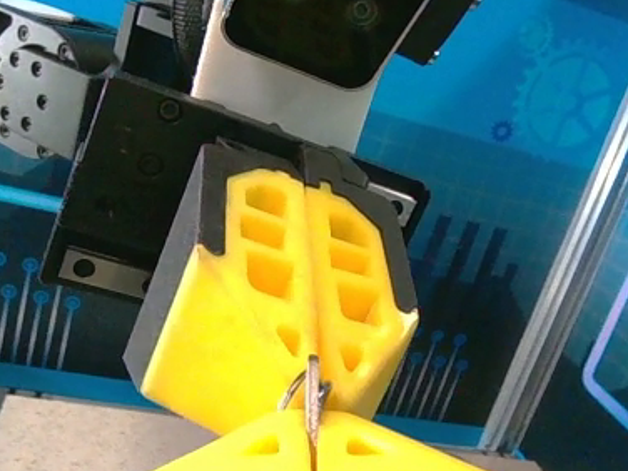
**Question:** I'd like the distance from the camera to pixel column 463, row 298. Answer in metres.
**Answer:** Roughly 0.912 metres

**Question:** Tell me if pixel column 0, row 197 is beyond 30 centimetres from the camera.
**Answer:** Yes

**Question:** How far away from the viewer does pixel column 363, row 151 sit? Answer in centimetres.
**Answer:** Roughly 79.9 centimetres

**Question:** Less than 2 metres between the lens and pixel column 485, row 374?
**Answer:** Yes

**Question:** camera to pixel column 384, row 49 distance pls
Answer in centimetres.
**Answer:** Roughly 16.5 centimetres

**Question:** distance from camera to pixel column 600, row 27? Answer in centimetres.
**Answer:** Roughly 81.0 centimetres

